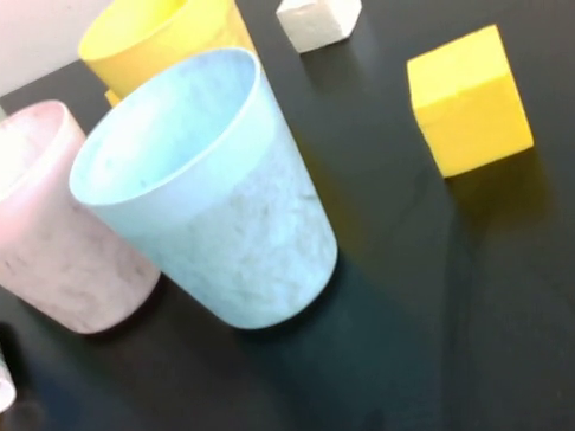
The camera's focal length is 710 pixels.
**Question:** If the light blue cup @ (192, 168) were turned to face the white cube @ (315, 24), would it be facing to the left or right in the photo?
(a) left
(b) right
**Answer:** (b) right

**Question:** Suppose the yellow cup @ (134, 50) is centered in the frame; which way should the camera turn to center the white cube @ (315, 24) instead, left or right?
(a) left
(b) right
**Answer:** (b) right

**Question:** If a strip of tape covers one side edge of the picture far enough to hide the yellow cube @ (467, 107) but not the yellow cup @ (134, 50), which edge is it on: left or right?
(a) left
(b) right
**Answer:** (b) right

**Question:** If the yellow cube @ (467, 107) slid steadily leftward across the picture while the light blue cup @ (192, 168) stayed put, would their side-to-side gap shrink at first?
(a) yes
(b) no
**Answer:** (a) yes

